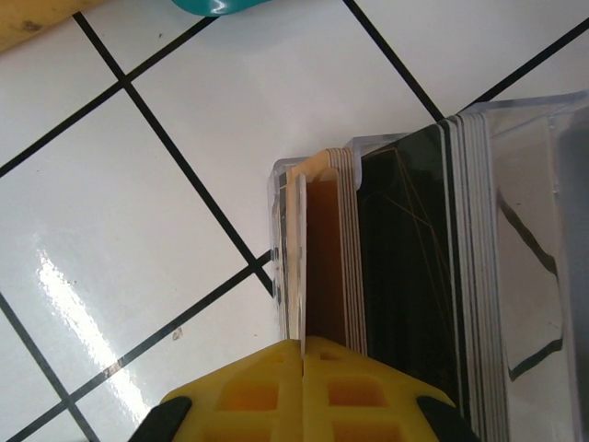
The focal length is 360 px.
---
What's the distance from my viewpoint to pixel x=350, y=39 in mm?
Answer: Approximately 156 mm
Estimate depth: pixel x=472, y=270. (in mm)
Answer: Approximately 76 mm
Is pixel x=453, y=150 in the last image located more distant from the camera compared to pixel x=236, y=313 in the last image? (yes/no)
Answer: No
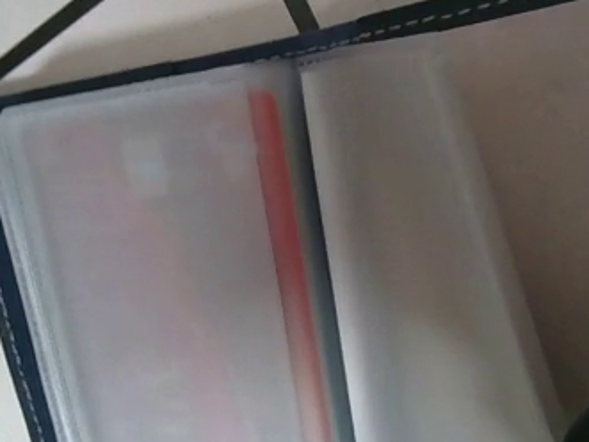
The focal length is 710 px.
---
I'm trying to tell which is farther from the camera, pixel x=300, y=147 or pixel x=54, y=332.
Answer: Pixel x=54, y=332
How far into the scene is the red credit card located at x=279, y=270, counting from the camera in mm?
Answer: Approximately 124 mm
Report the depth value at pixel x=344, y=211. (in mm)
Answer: Approximately 116 mm
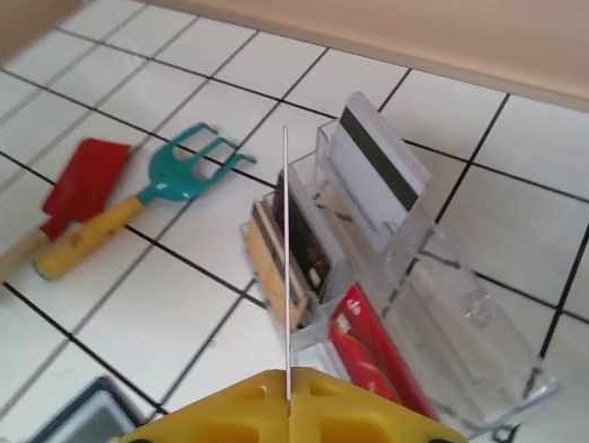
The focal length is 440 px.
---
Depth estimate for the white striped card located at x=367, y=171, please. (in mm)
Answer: Approximately 270 mm
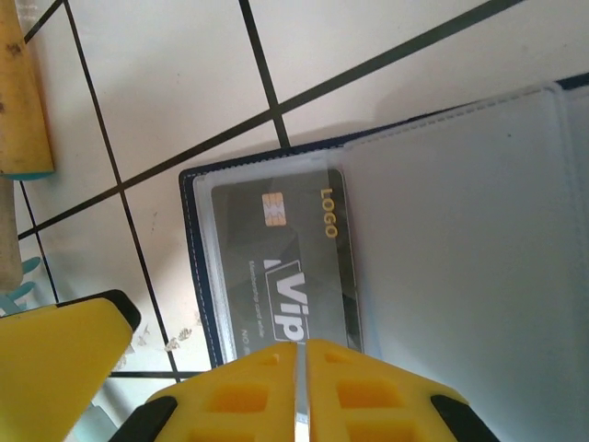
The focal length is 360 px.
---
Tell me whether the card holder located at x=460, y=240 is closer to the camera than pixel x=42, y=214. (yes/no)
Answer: Yes
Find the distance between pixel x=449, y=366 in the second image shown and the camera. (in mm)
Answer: Approximately 110 mm
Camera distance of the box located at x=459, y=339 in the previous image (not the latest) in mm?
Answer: Approximately 290 mm
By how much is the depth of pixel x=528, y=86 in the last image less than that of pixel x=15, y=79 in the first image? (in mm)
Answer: 69 mm
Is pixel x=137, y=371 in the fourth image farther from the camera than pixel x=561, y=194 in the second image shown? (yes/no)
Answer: Yes
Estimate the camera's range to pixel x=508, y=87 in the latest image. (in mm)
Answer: Approximately 94 mm
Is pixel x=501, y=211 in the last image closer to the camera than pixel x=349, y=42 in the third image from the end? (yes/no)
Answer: Yes
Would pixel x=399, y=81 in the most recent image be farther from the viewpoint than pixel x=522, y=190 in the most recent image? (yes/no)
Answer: Yes
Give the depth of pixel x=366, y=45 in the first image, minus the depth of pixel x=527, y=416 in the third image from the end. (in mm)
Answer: 50 mm
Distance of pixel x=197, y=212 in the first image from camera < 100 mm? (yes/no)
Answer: No
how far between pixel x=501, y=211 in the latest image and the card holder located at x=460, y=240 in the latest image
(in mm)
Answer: Approximately 12 mm
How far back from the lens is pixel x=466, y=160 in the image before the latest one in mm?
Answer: Approximately 388 mm
